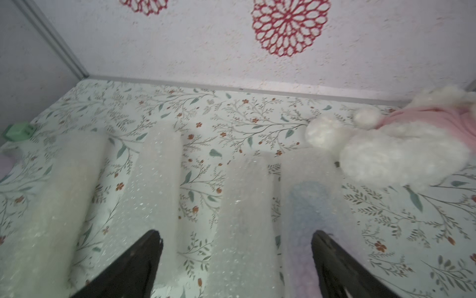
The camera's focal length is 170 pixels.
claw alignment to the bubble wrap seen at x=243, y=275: Right: 8 millimetres, down: 117 millimetres
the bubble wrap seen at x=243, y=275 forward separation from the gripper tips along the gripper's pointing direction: 44 millimetres
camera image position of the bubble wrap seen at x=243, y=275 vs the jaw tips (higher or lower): Lower
